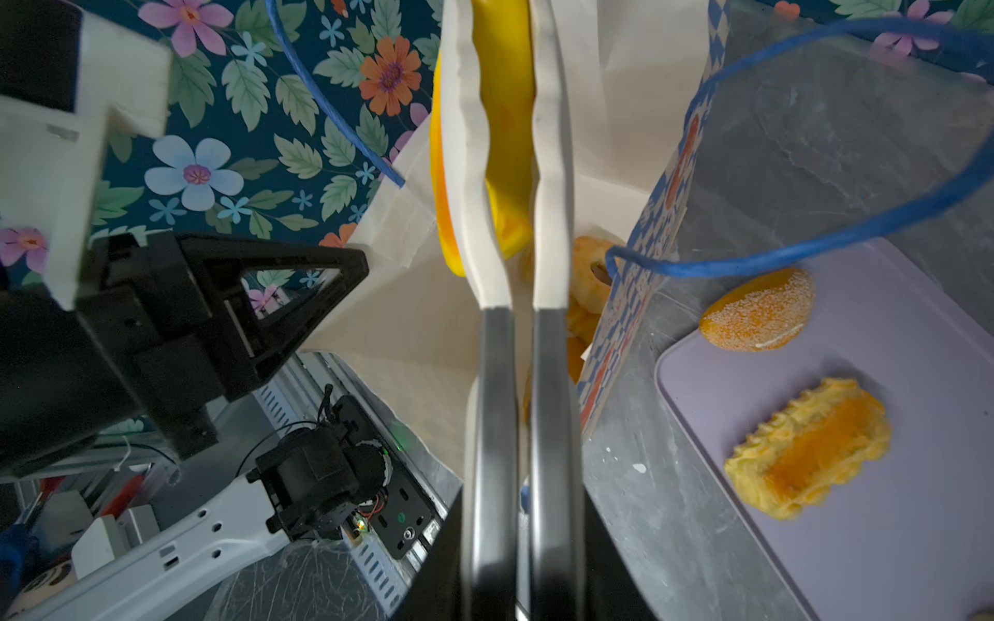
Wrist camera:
<question>If this photo were rotated 180 degrees, which would then sit nearer the bottom edge, the ridged loaf or the sesame bun?</question>
<answer>The sesame bun.</answer>
<question>If this photo were printed as a transparency, would the sesame bun appear on the left or right when viewed face-up?</question>
<answer>Right.</answer>
<question>To put the ridged loaf at the image centre by turning the camera, should the camera turn left or right?</question>
<answer>Right.</answer>
<question>Is the ridged loaf closer to the image's right edge than to its left edge?</question>
<answer>Yes.</answer>
